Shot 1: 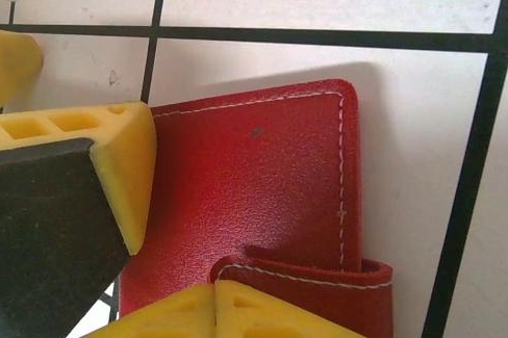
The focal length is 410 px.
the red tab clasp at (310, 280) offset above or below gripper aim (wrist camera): 0.8 centimeters up
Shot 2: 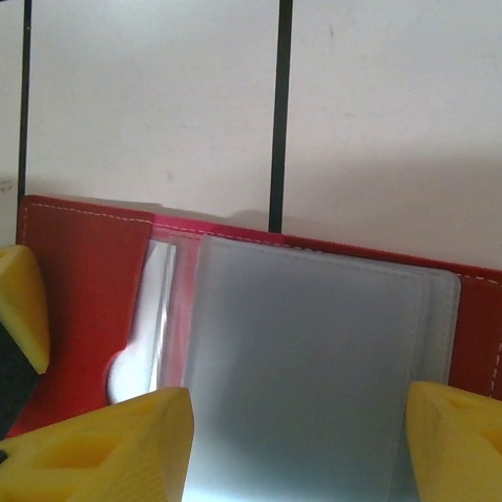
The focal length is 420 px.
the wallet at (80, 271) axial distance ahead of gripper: 4.8 centimeters
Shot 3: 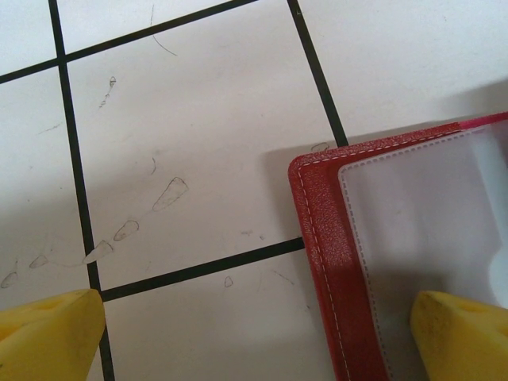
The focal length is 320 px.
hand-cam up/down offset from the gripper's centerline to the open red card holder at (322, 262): 1.0 centimeters up
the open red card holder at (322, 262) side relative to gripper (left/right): right
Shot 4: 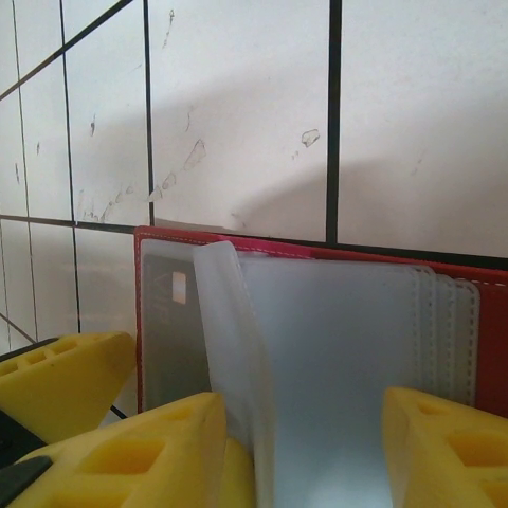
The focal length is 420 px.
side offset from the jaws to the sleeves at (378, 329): 1.8 centimeters to the right
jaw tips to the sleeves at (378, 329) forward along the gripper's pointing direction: 1.3 centimeters
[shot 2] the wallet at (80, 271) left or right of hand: left
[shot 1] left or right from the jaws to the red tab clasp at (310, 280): right
